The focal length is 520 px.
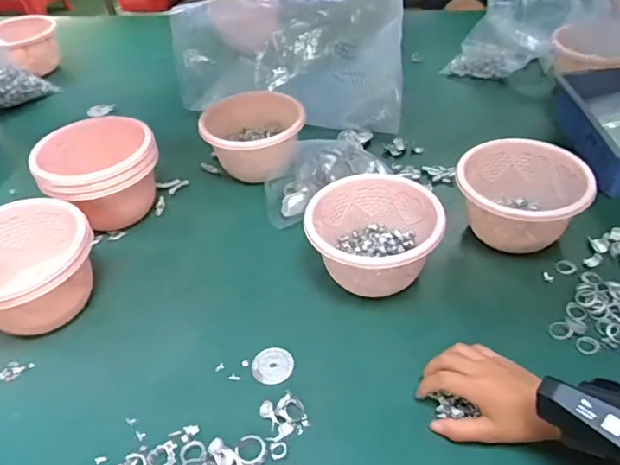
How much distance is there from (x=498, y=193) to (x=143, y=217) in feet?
1.592

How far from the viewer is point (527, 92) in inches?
38.95

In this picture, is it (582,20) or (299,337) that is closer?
(299,337)

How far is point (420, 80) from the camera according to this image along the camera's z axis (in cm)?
103.2

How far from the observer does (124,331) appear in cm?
59.3

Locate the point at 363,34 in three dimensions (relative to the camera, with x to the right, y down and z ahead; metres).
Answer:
(0.089, -0.329, 0.868)

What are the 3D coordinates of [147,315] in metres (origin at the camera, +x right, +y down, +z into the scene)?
(-0.188, 0.096, 0.609)

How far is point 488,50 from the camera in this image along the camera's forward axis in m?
1.017

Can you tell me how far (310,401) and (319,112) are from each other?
0.567 meters

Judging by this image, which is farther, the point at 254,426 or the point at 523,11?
the point at 523,11

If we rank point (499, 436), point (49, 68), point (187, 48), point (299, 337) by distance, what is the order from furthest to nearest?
point (49, 68)
point (187, 48)
point (299, 337)
point (499, 436)

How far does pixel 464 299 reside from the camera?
1.965ft

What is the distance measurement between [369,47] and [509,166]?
32.4 centimetres

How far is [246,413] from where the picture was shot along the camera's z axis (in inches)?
19.76

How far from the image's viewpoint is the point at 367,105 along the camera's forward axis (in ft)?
2.901

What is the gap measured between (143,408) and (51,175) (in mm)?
313

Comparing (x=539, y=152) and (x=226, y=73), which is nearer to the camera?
(x=539, y=152)

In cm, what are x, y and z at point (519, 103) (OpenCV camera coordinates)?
(38.6, -23.9, 95.8)

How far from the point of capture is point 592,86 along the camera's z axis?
3.258ft

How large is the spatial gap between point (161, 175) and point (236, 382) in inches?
15.66

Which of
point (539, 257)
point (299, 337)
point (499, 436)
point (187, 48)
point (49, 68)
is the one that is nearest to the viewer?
point (499, 436)

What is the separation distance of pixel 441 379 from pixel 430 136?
70.7 cm

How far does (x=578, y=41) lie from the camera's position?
0.941 m
